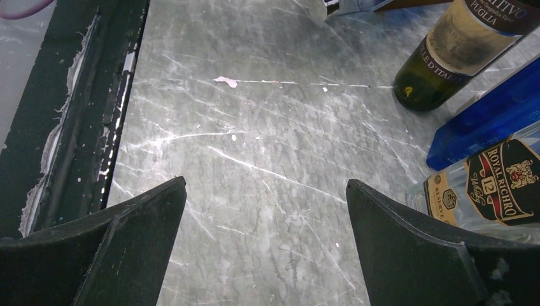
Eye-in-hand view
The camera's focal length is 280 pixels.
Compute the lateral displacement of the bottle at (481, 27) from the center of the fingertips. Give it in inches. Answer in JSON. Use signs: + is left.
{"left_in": -7.6}
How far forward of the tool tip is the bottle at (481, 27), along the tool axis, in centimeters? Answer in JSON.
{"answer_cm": 16.6}
